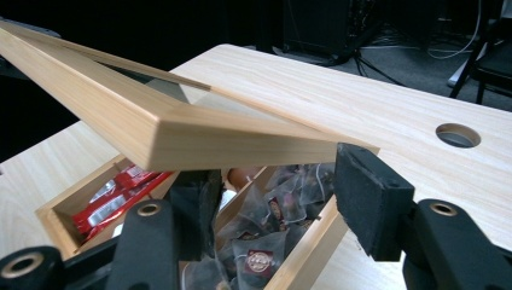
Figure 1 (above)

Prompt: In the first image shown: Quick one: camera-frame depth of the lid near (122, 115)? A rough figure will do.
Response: Roughly 67 mm from the viewpoint.

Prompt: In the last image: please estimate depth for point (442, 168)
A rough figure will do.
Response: Approximately 311 mm.

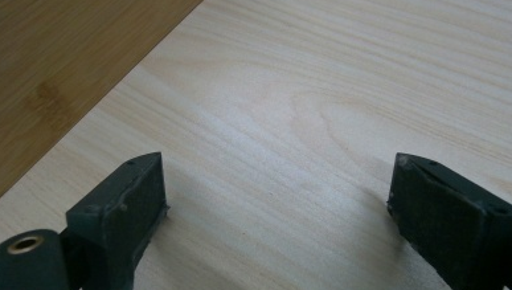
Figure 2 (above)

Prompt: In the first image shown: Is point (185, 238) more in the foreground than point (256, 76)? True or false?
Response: True.

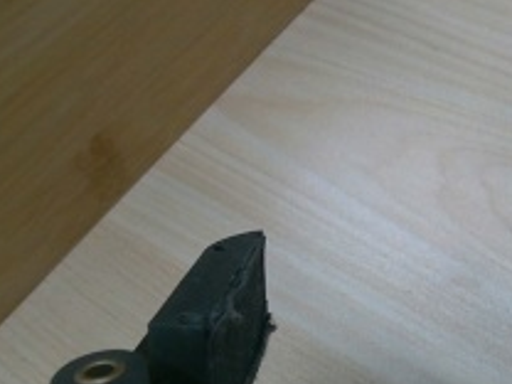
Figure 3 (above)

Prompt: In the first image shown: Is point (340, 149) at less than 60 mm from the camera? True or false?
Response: False.

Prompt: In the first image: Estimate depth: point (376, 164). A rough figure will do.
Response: Somewhere near 82 mm.

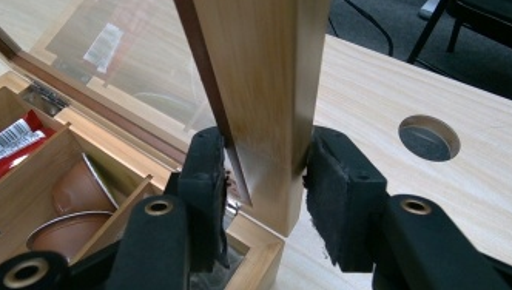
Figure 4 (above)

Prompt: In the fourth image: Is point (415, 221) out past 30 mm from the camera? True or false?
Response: True.

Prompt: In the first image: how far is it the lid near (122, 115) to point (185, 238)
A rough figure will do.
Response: I get 37 mm.

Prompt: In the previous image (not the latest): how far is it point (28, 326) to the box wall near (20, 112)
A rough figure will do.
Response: 54 mm

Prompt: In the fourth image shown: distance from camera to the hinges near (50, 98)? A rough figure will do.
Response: The hinges near (50, 98) sit about 215 mm away.

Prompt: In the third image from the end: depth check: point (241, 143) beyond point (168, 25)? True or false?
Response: False.

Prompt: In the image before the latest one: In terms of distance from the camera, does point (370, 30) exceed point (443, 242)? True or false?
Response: True.

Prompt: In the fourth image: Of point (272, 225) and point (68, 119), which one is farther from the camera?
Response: Point (68, 119) is more distant.

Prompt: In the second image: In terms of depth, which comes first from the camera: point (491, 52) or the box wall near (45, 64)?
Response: Should be the box wall near (45, 64).

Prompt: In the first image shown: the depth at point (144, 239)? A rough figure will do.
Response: Approximately 56 mm.

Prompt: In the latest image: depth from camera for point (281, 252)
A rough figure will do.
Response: It's about 171 mm away.

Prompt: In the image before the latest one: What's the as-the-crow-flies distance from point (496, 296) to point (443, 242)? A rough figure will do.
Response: Approximately 20 mm.

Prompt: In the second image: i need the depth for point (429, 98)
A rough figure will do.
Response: Roughly 128 mm.

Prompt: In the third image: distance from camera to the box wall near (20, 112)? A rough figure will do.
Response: Around 127 mm.

